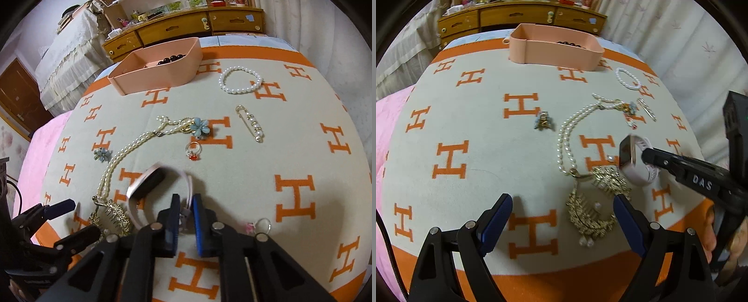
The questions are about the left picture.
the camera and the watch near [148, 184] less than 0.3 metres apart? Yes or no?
yes
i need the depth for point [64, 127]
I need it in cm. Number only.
31
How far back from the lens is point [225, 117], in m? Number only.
0.16
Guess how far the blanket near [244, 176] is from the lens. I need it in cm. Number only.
13
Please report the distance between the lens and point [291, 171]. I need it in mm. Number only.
113
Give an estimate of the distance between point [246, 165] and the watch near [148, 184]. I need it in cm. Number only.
10
